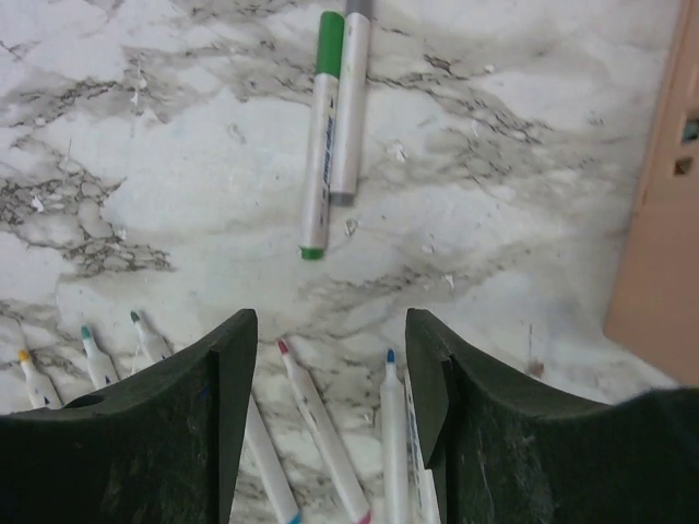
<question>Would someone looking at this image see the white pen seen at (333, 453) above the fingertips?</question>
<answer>no</answer>
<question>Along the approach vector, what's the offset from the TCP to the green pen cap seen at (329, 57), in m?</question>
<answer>0.131m</answer>
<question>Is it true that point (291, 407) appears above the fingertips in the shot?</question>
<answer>no</answer>
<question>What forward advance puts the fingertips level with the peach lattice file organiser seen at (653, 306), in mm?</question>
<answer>17mm</answer>
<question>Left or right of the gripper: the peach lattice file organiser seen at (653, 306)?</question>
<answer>right</answer>
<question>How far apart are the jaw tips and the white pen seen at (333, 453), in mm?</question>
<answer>120mm</answer>
